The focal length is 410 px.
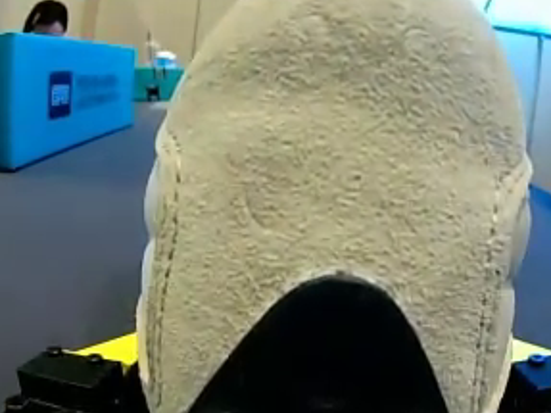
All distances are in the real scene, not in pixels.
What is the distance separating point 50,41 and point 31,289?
335 mm

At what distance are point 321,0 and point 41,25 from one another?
1775 millimetres

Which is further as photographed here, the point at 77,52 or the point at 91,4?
the point at 91,4

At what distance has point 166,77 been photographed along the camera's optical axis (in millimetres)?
1761

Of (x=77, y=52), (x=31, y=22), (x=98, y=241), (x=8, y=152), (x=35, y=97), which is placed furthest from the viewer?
(x=31, y=22)

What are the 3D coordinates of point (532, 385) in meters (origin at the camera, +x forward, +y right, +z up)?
(0.061, 0.048, -0.036)

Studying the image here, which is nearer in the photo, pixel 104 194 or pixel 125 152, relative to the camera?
pixel 104 194

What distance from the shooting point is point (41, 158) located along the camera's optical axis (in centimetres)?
41.0

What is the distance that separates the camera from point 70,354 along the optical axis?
0.08m

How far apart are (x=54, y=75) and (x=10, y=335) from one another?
0.37m

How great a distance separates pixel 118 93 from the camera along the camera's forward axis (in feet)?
2.01

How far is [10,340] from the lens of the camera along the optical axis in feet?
0.45

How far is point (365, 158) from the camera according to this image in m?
0.05

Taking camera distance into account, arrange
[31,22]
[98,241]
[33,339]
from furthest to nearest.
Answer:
[31,22]
[98,241]
[33,339]

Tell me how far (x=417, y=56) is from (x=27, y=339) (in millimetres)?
171

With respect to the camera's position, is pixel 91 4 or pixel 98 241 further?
pixel 91 4

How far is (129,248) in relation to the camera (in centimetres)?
23.6

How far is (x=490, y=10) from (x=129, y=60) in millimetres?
1404

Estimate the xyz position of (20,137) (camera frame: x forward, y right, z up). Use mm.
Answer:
(360, -269, 66)

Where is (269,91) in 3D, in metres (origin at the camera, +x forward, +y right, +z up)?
(0.056, -0.001, 0.016)

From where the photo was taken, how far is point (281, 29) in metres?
0.05

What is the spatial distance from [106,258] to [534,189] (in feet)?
1.66

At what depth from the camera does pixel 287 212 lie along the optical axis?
0.06 meters
